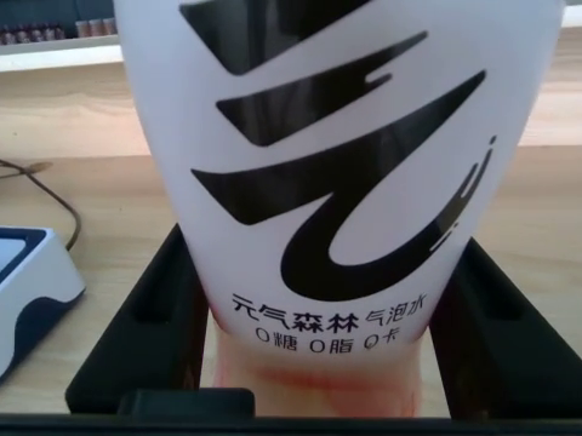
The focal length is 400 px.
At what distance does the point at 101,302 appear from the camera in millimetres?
329

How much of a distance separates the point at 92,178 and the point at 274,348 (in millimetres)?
550

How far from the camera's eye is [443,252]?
2.90 inches

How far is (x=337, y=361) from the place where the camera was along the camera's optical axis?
85mm

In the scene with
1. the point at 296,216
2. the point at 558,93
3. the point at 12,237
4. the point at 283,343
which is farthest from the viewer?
the point at 558,93

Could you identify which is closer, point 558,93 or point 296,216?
point 296,216

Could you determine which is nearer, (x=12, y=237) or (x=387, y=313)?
(x=387, y=313)

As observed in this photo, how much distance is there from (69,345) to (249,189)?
0.968 feet

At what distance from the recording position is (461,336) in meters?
0.084

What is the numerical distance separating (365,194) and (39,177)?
64.0 cm

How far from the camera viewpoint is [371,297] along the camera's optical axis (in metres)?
0.074

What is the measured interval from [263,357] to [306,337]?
14 millimetres

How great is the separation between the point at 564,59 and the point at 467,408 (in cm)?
50.2

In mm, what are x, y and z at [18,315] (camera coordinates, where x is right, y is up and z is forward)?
(-189, -68, 267)

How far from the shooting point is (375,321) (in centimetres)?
7.8

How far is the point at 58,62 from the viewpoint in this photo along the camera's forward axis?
1.436 ft

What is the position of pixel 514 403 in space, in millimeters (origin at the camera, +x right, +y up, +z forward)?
(36, -30, 64)

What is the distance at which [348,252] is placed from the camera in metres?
0.067

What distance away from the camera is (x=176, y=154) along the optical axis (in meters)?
0.063

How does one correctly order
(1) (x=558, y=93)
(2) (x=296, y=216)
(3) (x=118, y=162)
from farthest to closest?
(3) (x=118, y=162), (1) (x=558, y=93), (2) (x=296, y=216)

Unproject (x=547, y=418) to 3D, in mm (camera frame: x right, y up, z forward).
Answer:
(41, -32, 63)

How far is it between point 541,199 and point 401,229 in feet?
1.382

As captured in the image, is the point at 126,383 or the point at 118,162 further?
the point at 118,162
